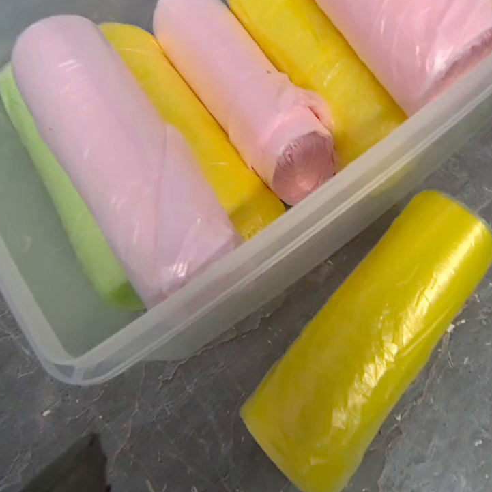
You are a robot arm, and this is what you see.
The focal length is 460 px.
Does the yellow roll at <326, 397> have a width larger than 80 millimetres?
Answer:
no
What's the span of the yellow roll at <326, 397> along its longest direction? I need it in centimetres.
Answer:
12.5 centimetres or so.
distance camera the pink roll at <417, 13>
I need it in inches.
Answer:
7.4 inches or so.
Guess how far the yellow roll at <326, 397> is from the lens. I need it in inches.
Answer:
It's 7.1 inches away.
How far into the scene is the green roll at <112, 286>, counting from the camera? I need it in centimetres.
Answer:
It's 20.4 centimetres away.
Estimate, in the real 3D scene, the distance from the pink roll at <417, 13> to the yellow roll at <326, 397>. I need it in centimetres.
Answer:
~14.9 centimetres
